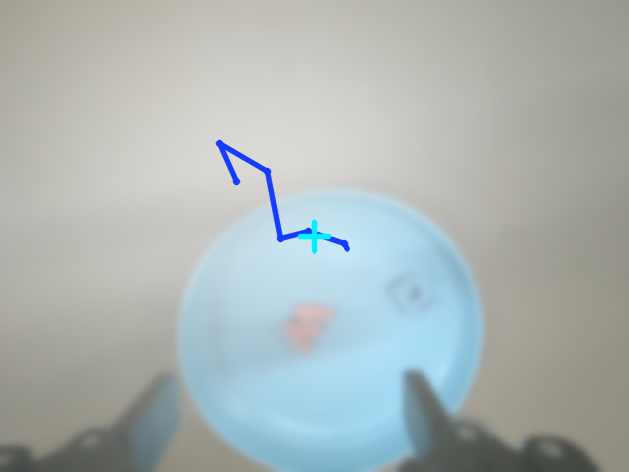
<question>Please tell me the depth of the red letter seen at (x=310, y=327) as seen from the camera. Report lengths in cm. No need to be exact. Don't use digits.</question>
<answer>twenty-six centimetres</answer>
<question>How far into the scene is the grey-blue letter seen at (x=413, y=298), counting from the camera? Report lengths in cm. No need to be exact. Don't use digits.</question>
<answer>twenty-six centimetres</answer>
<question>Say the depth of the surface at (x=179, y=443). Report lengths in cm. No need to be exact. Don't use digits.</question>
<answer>twenty-eight centimetres</answer>
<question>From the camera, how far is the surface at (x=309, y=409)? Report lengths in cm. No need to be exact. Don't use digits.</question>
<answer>twenty-seven centimetres</answer>
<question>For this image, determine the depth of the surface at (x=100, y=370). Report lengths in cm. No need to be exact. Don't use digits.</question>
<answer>twenty-seven centimetres</answer>
